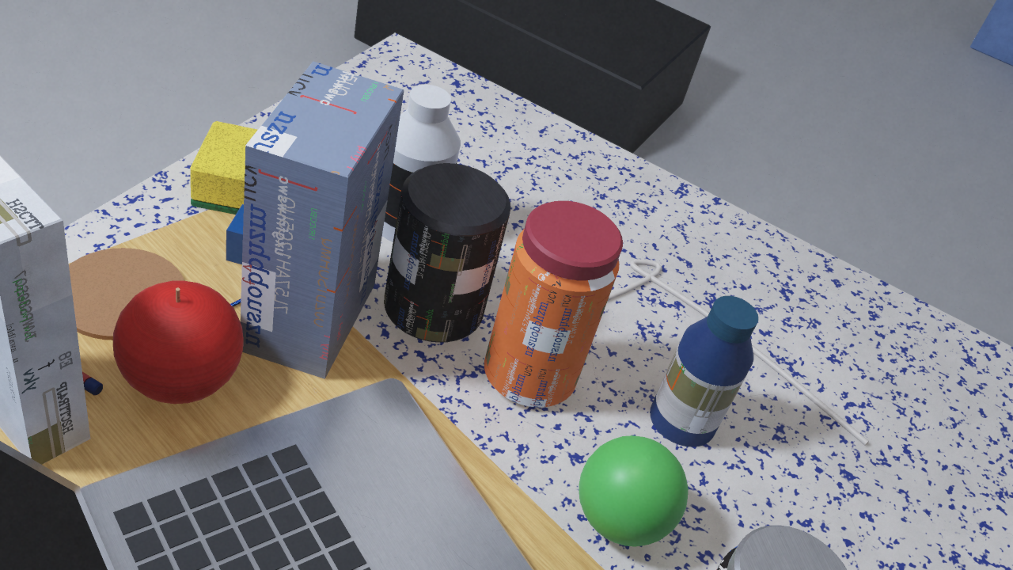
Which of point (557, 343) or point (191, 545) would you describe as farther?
point (557, 343)

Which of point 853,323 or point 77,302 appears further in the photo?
point 853,323

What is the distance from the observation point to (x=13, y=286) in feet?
1.66

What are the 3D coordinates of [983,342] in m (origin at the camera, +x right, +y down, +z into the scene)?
(0.398, 0.048, 0.859)

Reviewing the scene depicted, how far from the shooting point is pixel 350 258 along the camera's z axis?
0.65 metres

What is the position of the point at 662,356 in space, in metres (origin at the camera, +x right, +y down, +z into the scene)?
(0.117, 0.054, 0.771)

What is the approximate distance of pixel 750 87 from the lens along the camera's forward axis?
2434 mm

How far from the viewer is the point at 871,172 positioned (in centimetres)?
226.5

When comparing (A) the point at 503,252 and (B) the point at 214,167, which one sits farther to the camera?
(A) the point at 503,252

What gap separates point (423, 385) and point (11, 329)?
0.27 meters

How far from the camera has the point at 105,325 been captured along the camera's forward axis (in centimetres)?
68.2

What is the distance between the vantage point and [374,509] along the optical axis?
612 mm

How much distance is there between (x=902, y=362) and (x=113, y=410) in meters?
0.59

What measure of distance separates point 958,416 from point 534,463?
0.35 metres

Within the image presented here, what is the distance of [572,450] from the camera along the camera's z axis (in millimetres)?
690

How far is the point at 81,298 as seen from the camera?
696 mm

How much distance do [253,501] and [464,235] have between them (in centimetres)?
20.9
